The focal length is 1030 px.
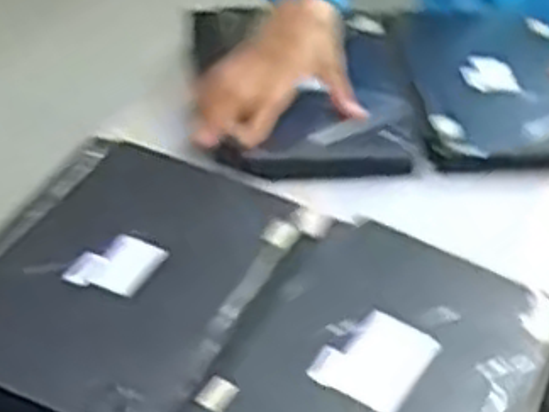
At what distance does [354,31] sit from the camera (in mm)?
1044

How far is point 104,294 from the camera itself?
2.250 ft

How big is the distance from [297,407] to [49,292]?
0.184m

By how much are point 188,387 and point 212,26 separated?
498 mm

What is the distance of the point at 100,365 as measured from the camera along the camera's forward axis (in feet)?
2.082

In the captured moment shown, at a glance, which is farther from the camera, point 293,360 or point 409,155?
point 409,155

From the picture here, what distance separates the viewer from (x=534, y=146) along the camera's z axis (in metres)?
0.946

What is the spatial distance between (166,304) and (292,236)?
0.117 m

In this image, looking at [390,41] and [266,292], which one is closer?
[266,292]

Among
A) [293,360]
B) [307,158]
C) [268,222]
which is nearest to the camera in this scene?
[293,360]

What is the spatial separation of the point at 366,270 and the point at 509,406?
140 millimetres

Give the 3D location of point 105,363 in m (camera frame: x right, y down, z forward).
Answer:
(-0.104, 0.097, 0.636)

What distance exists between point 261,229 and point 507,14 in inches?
19.46

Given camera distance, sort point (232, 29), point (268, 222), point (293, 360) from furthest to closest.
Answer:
point (232, 29)
point (268, 222)
point (293, 360)

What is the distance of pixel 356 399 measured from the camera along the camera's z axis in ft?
2.092

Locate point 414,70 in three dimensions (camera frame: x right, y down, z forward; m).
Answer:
(0.136, -0.131, 1.011)

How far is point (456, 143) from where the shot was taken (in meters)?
0.925

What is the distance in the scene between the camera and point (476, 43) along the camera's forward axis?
1.084 m

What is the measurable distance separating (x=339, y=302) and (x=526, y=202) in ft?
0.991

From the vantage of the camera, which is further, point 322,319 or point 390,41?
point 390,41

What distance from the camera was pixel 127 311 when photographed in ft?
2.224

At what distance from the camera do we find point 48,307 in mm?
675

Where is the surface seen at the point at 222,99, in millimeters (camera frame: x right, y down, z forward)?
(-44, -92, 906)
